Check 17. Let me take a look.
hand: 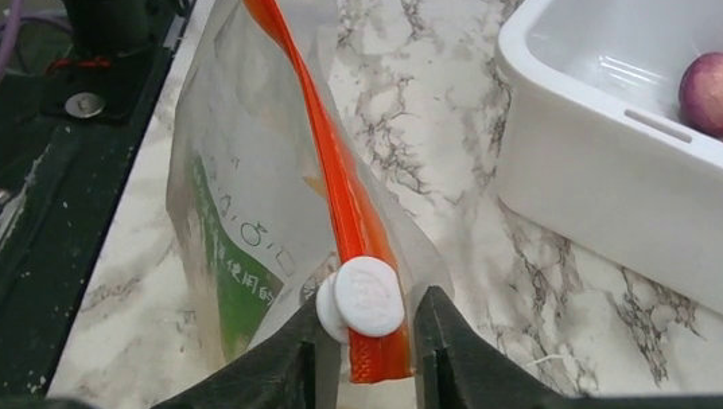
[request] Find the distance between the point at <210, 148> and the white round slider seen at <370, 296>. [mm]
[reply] 109 millimeters
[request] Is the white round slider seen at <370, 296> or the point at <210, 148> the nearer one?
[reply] the white round slider seen at <370, 296>
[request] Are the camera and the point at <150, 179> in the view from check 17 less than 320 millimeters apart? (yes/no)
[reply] no
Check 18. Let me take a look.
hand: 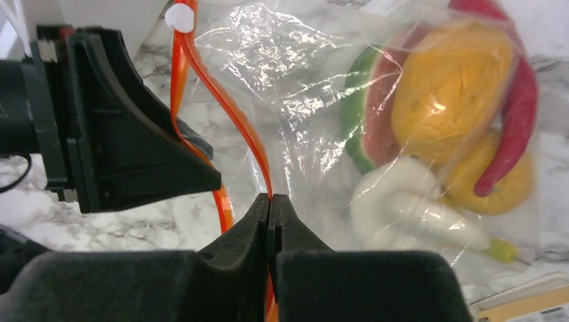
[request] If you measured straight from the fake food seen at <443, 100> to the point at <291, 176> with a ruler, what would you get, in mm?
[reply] 164 millimeters
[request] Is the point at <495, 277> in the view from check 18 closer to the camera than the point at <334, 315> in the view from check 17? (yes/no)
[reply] no
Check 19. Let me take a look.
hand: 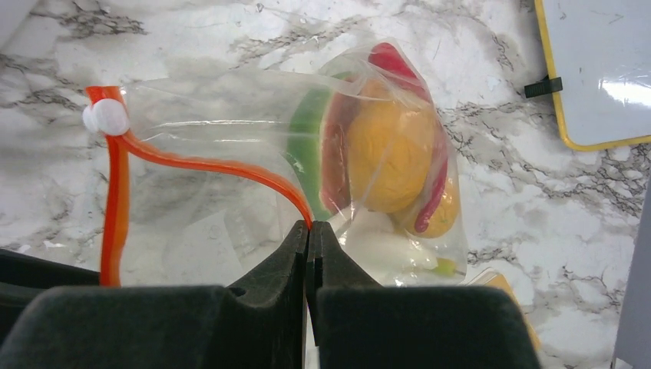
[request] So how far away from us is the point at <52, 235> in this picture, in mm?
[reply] 299 millimeters
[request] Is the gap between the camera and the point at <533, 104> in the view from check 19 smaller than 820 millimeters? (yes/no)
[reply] yes
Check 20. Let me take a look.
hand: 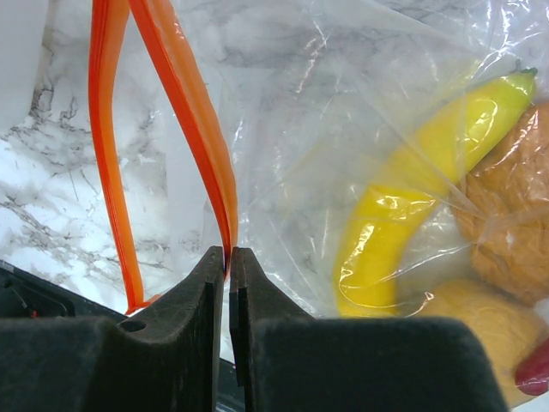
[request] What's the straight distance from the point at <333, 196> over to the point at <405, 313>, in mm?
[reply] 75 millimeters
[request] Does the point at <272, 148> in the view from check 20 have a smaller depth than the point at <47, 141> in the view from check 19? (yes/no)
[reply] yes
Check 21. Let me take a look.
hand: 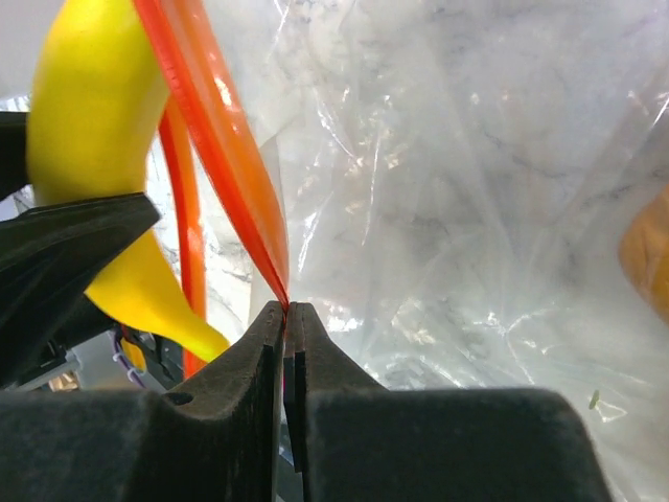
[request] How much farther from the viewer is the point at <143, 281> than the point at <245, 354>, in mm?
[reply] 73 millimeters
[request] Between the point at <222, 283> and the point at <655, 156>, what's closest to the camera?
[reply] the point at <655, 156>
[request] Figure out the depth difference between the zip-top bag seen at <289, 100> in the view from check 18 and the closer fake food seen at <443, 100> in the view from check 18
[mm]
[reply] 112 millimeters
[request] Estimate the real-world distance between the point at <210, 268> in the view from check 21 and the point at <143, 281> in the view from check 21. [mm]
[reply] 144 millimeters
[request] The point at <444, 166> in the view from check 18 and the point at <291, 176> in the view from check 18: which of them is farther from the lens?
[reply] the point at <291, 176> in the view from check 18
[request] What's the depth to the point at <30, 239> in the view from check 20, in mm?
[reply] 397 millimeters
